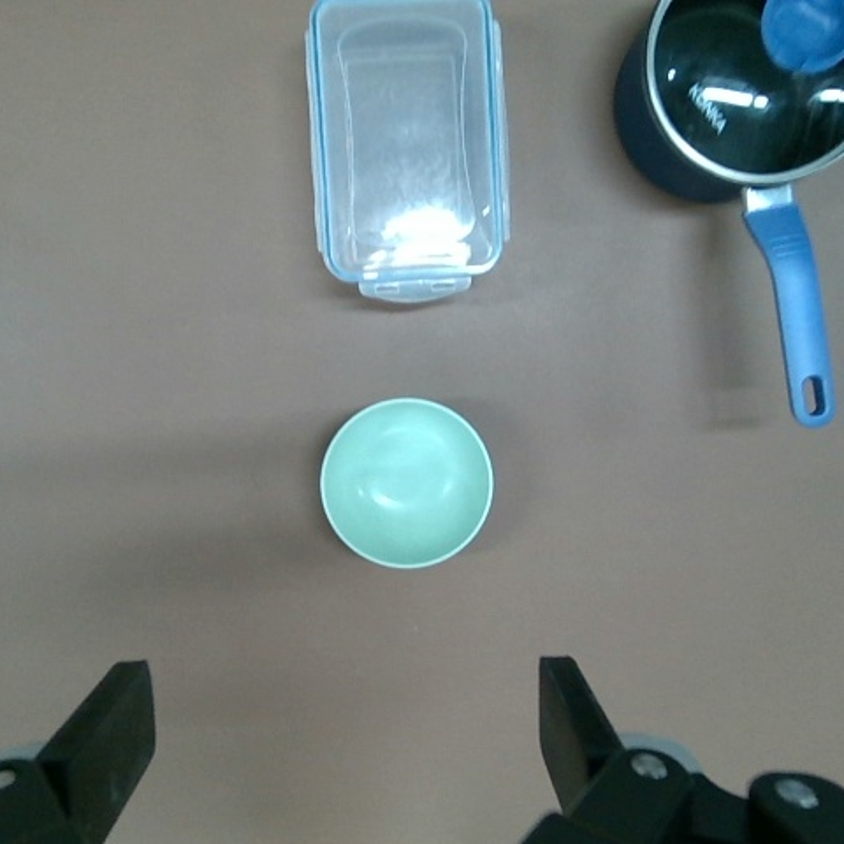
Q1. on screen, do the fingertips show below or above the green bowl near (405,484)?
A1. Below

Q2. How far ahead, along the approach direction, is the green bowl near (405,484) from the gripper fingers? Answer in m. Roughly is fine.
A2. Approx. 0.41 meters

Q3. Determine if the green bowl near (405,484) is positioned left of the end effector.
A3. No

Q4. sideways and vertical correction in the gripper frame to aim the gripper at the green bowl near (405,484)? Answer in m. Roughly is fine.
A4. Right 0.03 meters, then down 0.04 meters

